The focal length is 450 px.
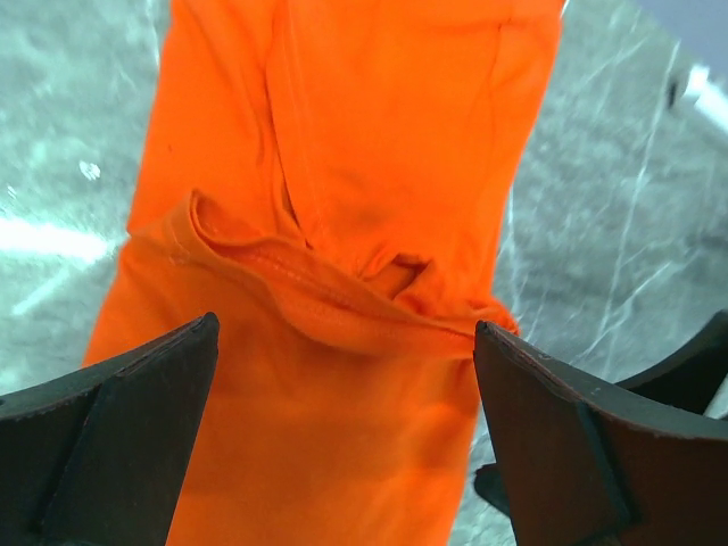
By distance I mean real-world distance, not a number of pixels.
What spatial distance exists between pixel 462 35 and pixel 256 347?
0.728 ft

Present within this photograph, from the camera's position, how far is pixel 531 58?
11.52 inches

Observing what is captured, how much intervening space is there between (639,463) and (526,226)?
0.284 metres

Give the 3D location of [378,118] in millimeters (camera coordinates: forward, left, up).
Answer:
(241, -9, 85)

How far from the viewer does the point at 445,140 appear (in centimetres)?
26.6

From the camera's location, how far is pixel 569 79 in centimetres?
35.2

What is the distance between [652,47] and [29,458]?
1.737 feet

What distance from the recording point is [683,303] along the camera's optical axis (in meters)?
0.434

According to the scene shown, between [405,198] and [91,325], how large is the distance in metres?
0.165

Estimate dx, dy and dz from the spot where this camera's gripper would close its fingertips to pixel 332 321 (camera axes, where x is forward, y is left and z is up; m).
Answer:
(0.064, 0.008, -0.004)

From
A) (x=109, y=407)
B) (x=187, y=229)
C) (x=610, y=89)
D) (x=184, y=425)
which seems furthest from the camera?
(x=610, y=89)

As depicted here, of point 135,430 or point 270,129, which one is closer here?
point 135,430

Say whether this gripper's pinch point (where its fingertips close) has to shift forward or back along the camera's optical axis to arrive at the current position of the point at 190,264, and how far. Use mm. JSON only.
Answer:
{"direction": "forward", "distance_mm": 40}

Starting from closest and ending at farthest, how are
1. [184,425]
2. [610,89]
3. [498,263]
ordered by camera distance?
[184,425]
[498,263]
[610,89]

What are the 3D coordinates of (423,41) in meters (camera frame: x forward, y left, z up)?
(0.265, -0.037, 0.140)

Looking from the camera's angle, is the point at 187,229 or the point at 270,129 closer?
the point at 187,229

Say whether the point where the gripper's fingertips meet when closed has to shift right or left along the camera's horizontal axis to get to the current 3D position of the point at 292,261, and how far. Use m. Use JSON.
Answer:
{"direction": "left", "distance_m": 0.026}

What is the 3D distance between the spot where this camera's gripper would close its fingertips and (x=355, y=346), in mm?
71

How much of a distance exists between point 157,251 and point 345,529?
16.6 centimetres

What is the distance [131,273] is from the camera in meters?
0.188

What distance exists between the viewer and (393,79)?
0.843ft

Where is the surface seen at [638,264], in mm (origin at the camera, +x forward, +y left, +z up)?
(397, -249, 10)

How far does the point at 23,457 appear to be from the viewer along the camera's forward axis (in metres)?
0.065

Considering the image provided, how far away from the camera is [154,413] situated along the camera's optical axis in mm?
104

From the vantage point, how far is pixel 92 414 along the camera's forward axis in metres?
0.081

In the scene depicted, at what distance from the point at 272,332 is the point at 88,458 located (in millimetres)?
133

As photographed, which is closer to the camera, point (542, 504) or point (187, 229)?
point (542, 504)
